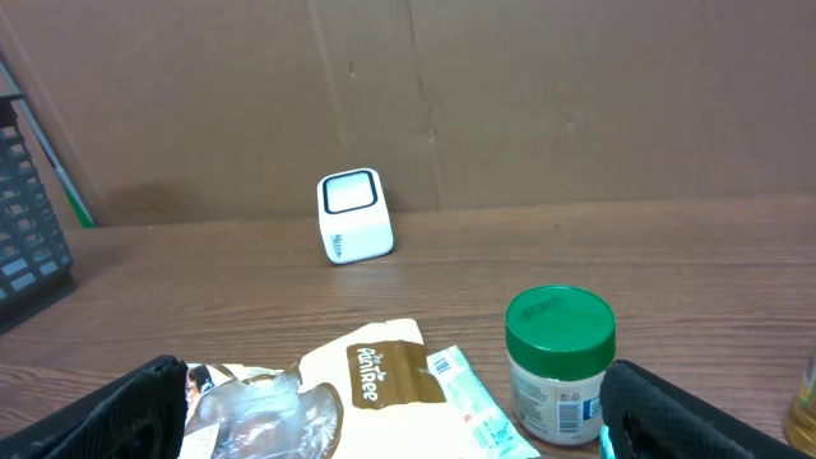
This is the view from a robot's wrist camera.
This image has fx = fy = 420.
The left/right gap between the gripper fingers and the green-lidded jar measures 3 inches to the right.
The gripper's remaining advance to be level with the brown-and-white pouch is 6 inches.
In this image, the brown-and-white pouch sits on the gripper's left.
